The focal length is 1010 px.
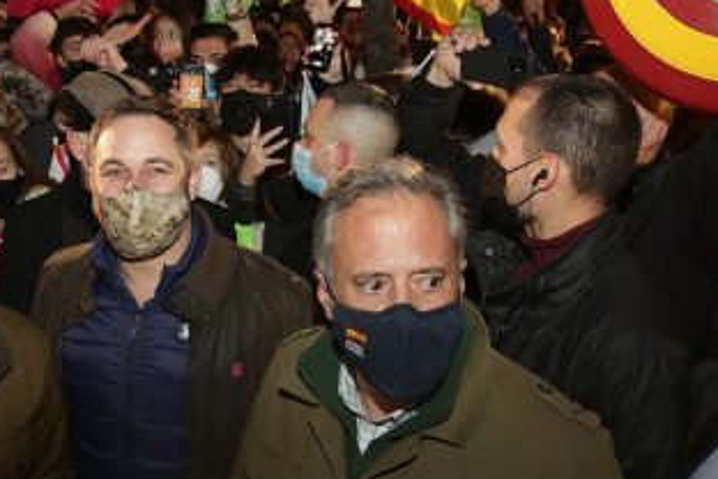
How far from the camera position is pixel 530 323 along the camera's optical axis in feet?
9.89

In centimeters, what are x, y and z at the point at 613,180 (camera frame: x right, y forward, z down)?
(75, 314, -18)

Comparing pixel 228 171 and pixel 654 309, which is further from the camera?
pixel 228 171

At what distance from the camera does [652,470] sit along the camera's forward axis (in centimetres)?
278

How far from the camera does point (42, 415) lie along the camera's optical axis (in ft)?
9.41

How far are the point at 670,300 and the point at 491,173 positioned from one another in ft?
2.35

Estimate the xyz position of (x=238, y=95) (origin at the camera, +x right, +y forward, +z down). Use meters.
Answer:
(-0.62, 5.09, -0.74)

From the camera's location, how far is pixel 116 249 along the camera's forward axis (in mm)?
3133

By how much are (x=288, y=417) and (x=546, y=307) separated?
88 centimetres

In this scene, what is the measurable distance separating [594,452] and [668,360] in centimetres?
63

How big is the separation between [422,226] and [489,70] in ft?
7.04

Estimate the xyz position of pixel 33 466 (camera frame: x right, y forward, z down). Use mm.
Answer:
(-959, 2929, 670)

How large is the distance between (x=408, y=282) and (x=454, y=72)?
2390mm

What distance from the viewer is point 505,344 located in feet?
10.1

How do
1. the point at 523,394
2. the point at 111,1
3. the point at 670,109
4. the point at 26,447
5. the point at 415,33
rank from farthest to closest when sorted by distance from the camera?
the point at 415,33, the point at 111,1, the point at 670,109, the point at 26,447, the point at 523,394

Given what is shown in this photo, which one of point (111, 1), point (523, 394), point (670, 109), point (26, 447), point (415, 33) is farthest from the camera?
point (415, 33)

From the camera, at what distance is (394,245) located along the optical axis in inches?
93.0

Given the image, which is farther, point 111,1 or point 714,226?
point 111,1

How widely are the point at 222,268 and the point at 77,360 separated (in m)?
0.54

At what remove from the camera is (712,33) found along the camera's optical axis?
2.85 m

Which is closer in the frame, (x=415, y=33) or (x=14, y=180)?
(x=14, y=180)

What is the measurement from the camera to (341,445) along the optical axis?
7.85 feet

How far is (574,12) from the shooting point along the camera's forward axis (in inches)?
642
